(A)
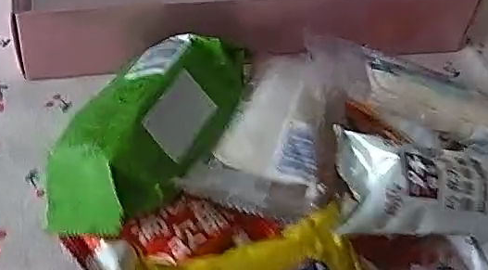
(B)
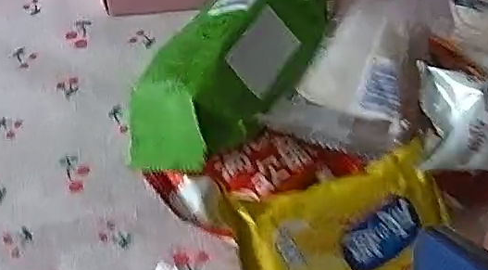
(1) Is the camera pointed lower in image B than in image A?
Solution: Yes
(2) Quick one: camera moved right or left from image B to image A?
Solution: Right
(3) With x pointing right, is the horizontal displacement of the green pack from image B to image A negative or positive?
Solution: Negative
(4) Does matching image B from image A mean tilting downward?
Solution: Yes
